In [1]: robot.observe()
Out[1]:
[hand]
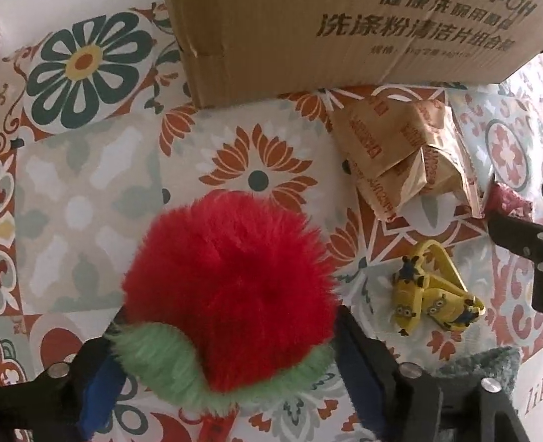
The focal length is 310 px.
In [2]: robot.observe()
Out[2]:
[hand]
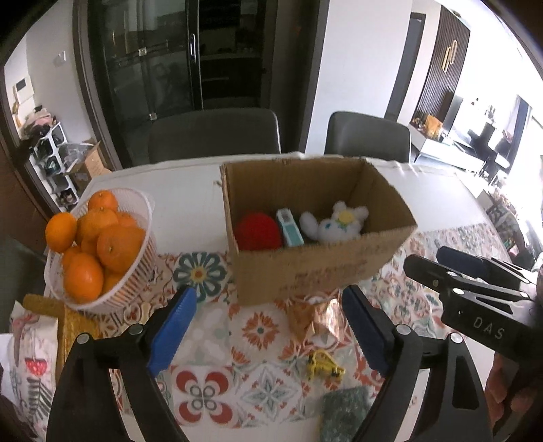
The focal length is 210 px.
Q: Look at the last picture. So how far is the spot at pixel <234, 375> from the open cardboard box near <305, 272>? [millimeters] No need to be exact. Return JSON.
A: {"estimate_mm": 179}
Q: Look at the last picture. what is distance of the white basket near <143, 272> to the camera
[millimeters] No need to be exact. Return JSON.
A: {"estimate_mm": 284}
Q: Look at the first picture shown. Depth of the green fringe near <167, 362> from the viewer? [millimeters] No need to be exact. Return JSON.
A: {"estimate_mm": 70}
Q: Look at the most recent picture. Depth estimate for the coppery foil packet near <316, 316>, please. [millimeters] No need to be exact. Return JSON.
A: {"estimate_mm": 267}
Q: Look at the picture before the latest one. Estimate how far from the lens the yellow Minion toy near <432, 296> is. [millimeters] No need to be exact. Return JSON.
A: {"estimate_mm": 129}
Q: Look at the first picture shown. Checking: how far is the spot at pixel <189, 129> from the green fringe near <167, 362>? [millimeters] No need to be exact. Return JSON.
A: {"estimate_mm": 115}
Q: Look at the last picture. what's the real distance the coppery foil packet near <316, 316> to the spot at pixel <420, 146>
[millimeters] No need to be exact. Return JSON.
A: {"estimate_mm": 2720}
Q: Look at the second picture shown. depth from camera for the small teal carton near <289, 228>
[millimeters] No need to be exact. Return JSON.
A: {"estimate_mm": 327}
